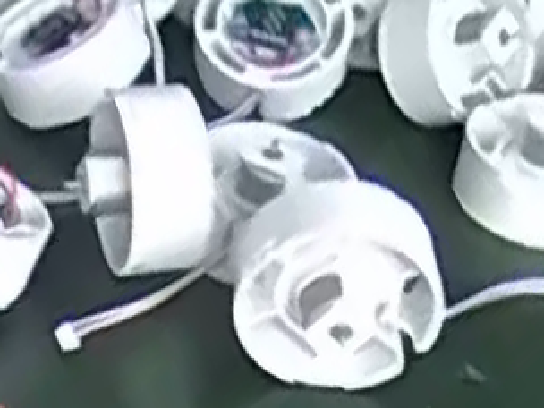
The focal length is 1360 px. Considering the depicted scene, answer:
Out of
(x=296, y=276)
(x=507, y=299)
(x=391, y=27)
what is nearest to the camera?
(x=296, y=276)

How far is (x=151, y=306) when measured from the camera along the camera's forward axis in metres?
0.40

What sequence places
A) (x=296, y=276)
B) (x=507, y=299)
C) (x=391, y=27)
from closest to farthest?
(x=296, y=276) < (x=507, y=299) < (x=391, y=27)

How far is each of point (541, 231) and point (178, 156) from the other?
0.13m

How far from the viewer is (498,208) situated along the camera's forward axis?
0.45m

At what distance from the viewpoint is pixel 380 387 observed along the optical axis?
38.1 cm

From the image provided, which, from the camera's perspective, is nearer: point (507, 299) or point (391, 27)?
point (507, 299)

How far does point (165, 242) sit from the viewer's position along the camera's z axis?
389 mm

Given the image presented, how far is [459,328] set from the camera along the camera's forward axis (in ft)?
1.32

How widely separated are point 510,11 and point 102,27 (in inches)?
5.62

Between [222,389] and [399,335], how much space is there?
0.05m

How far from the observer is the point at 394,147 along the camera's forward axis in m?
0.51

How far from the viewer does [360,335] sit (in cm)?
36.3

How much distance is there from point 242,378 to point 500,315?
0.08 meters

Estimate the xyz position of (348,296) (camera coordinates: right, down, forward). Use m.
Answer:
(0.020, 0.024, 0.364)

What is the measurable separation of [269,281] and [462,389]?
6.5 centimetres

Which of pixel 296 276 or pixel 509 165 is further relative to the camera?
pixel 509 165

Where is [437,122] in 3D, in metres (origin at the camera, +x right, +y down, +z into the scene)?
(0.057, -0.028, 0.485)

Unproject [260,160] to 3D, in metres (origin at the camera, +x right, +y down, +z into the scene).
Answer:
(-0.004, -0.013, 0.414)

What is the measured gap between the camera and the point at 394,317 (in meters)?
0.38

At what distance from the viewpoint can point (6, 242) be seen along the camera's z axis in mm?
379

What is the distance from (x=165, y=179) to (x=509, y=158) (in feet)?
0.43
